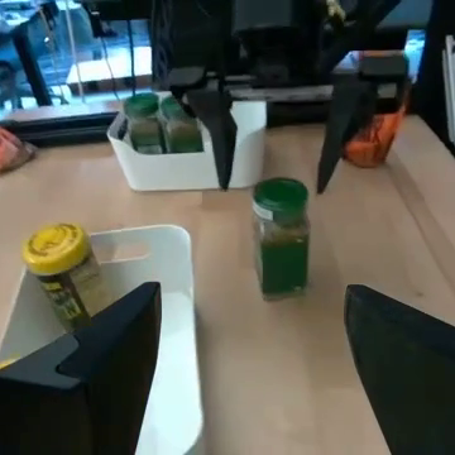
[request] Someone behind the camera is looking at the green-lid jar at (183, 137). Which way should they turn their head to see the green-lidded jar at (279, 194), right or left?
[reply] right
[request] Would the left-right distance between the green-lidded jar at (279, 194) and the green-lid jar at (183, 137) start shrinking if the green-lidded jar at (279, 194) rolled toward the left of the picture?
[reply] yes
